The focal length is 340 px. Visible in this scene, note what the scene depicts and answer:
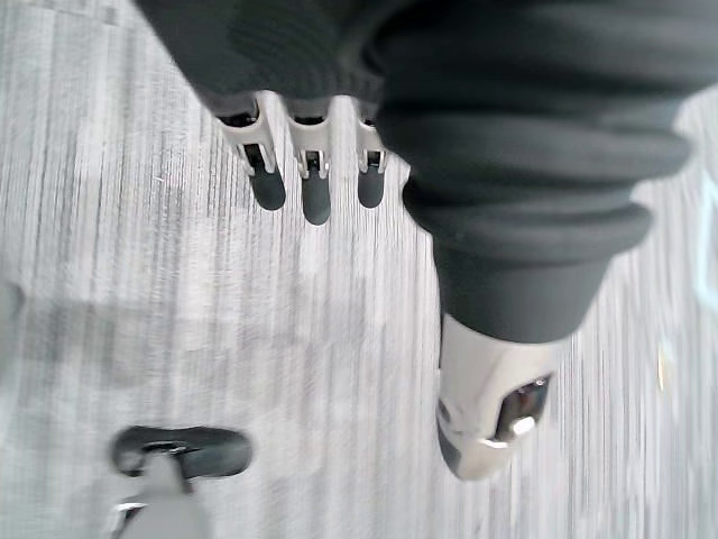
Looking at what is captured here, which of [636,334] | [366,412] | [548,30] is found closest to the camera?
[548,30]

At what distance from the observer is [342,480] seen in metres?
0.618

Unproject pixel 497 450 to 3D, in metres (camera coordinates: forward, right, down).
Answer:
(0.136, 0.052, 0.069)

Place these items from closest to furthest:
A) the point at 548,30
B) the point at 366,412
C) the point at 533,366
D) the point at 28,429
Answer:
the point at 548,30, the point at 533,366, the point at 28,429, the point at 366,412

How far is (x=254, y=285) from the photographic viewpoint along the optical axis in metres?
0.581

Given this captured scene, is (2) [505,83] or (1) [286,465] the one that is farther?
(1) [286,465]

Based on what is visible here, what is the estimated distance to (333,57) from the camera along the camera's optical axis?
0.062 meters

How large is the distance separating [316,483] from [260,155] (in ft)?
2.035

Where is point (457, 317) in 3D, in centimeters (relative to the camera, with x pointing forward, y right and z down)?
(8.0, 2.1, 0.9)

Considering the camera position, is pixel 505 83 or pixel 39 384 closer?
pixel 505 83

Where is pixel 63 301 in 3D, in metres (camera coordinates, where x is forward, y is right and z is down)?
(0.489, -0.440, 0.033)

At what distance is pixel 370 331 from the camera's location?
65.9cm

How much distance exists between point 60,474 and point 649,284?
157.5 centimetres

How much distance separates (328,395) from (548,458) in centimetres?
63.8

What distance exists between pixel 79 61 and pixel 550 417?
120.0cm

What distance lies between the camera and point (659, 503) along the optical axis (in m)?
1.129

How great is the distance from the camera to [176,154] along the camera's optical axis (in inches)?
21.83

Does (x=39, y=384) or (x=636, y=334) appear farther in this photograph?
(x=636, y=334)

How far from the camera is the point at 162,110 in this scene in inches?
21.67

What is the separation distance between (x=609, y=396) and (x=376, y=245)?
0.891 metres

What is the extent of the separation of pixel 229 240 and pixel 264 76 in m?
0.541

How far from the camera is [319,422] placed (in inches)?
23.89

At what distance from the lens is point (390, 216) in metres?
0.691
